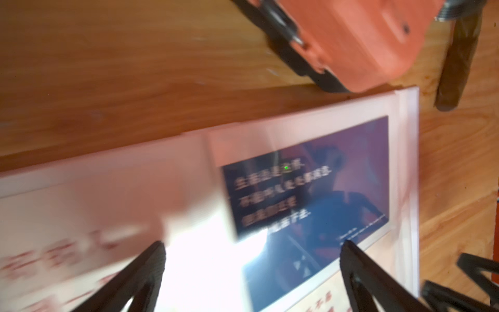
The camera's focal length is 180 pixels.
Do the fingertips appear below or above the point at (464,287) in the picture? above
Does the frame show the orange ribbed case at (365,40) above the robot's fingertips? yes
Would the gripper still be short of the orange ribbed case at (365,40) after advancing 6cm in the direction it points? no
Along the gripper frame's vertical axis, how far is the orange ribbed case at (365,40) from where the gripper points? 9.4cm up
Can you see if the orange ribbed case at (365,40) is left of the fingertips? no
